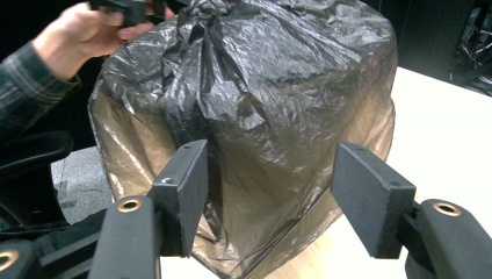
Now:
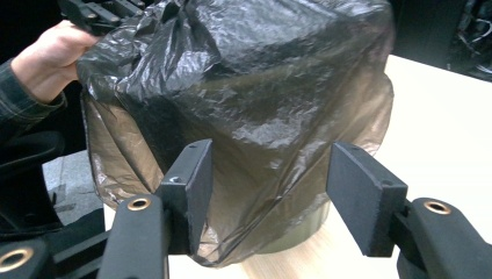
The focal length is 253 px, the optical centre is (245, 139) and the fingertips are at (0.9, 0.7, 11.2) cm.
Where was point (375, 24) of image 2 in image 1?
[382, 56]
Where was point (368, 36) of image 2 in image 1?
[376, 67]
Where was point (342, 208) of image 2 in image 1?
[348, 209]
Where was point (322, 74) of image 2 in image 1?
[337, 104]
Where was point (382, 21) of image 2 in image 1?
[388, 52]
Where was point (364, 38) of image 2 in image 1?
[373, 69]
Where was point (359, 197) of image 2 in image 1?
[366, 198]
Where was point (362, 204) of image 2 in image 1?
[369, 205]
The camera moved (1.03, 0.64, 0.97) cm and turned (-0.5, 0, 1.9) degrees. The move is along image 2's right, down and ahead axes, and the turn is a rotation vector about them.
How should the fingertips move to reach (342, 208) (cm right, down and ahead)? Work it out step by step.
Same point in image 1: (348, 209)
Lens distortion: small
Without the rotation = (348, 209) rotated by (0.5, 0, -1.9) degrees = (350, 203)
Disparity in x = 350 - 342 = 8 px, too small to triangulate
Depth ≈ 9.0 cm
Right of the camera = (x - centre x) × depth / focal length = (342 - 245) × 9.0 / 253 = 3.5 cm
Down from the camera = (y - centre y) × depth / focal length = (208 - 139) × 9.0 / 253 = 2.5 cm
Offset = (right, down, depth) - fingertips = (3.5, 2.5, 9.0) - (0.9, 0.7, 11.2) = (2.6, 1.8, -2.2) cm
Would the fingertips close on that exact spot? maybe
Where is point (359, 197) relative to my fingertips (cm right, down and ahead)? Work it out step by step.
Same point in image 1: (366, 198)
Lens distortion: small
Without the rotation = (366, 198) rotated by (0.5, 0, -1.9) degrees = (368, 192)
Disparity in x = 368 - 359 = 9 px, too small to triangulate
Depth ≈ 7.9 cm
Right of the camera = (x - centre x) × depth / focal length = (359 - 245) × 7.9 / 253 = 3.6 cm
Down from the camera = (y - centre y) × depth / focal length = (197 - 139) × 7.9 / 253 = 1.8 cm
Offset = (right, down, depth) - fingertips = (3.6, 1.8, 7.9) - (0.9, 0.7, 11.2) = (2.7, 1.1, -3.3) cm
Would the fingertips close on that exact spot? maybe
